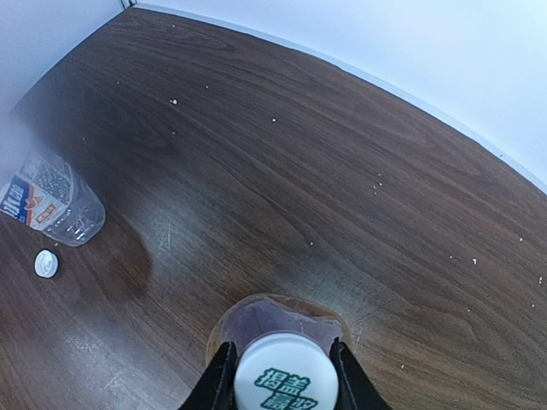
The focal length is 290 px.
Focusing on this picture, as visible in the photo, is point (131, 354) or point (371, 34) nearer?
point (131, 354)

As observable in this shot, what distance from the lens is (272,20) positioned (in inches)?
15.68

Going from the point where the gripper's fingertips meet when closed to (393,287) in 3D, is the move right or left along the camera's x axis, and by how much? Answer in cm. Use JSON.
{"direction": "right", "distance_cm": 10.8}

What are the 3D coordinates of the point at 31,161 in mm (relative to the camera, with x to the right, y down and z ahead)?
(-192, -33, 168)

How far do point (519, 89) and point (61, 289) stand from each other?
585 millimetres

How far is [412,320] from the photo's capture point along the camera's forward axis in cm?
24.0

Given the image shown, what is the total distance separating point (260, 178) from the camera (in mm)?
302

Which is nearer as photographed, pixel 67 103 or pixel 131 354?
pixel 131 354

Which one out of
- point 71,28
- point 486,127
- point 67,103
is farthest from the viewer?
point 71,28

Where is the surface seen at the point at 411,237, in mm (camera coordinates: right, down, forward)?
(136, 35, 273)

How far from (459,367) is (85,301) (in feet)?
1.276

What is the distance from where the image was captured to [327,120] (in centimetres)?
33.4

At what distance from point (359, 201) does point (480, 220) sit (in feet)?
0.500

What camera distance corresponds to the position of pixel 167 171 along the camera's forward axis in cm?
30.9

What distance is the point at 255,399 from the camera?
6.5 centimetres

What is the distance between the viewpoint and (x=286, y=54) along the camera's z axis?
0.388m

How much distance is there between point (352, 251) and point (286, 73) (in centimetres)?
25.2

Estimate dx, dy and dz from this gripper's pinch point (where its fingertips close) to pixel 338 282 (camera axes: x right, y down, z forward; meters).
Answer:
(0.054, 0.019, 0.166)

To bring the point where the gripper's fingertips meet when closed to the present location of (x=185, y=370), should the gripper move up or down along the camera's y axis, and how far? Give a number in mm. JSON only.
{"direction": "down", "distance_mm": 98}

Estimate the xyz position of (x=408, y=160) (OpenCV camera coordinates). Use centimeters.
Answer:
(15.0, -5.0, 31.0)

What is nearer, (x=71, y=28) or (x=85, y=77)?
(x=85, y=77)

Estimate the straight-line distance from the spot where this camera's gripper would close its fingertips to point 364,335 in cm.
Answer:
17.7

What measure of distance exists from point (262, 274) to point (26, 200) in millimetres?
221

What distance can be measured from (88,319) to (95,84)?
36.0 centimetres

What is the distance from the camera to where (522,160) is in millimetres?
310

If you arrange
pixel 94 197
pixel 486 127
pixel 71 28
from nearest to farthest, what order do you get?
1. pixel 94 197
2. pixel 486 127
3. pixel 71 28

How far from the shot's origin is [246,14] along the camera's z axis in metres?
0.415
